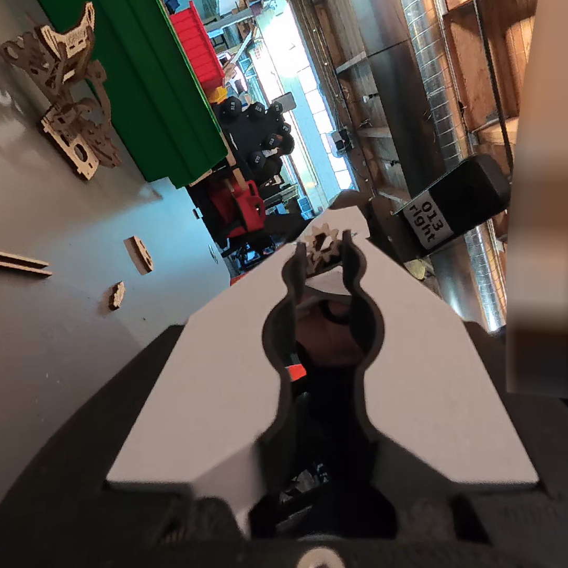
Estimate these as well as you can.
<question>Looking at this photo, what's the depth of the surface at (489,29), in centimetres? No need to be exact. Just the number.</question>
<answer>374</answer>
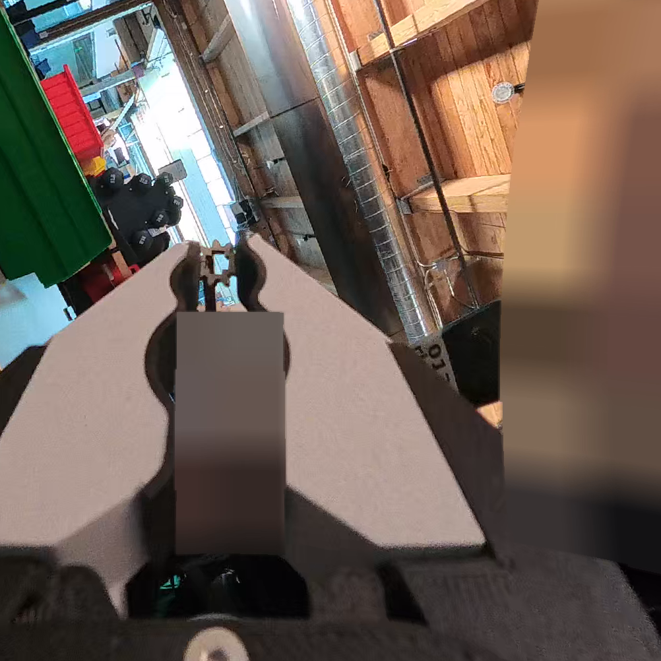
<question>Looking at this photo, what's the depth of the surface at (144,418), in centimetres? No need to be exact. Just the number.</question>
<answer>8</answer>
